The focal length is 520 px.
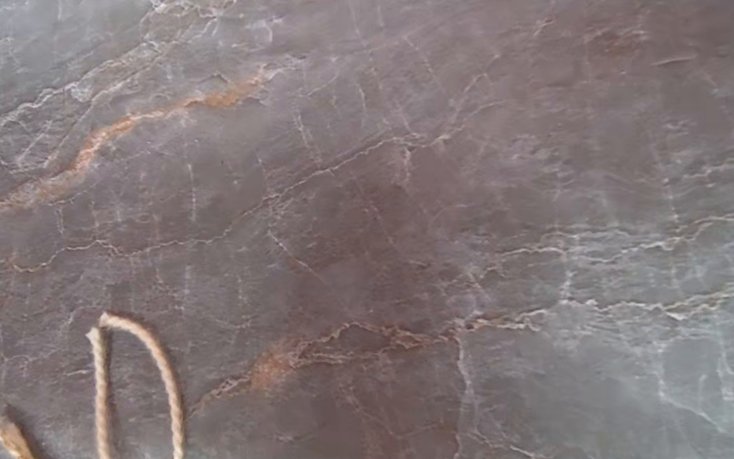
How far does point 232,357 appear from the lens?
173mm

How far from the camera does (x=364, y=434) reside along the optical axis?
16.4 cm

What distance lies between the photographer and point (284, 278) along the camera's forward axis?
0.179 m

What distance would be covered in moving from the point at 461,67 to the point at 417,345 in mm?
93

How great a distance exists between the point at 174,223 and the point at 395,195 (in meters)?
0.082

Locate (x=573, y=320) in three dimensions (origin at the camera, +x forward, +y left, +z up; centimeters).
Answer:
(17.0, -6.1, -2.6)

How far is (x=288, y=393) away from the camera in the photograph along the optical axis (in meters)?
0.169

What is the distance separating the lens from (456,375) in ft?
0.549

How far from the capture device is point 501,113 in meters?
0.188

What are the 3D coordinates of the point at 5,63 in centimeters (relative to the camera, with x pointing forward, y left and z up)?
(21.2, 16.2, 7.0)

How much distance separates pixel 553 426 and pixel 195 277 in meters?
0.123

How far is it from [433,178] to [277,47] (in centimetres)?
7.8

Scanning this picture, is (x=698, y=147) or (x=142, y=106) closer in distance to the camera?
(x=698, y=147)

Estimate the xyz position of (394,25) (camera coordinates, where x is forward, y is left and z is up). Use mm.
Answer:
(200, -8, 71)

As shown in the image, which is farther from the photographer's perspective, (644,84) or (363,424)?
(644,84)

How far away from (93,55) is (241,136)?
7.9cm

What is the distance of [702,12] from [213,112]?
6.63 inches

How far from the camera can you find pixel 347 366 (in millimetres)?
170

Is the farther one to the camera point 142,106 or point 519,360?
point 142,106

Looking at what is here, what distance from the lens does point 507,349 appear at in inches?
6.63

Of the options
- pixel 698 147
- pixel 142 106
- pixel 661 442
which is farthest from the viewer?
pixel 142 106

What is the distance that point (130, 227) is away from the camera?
18.7 cm

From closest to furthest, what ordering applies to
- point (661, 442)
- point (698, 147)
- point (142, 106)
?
point (661, 442) < point (698, 147) < point (142, 106)
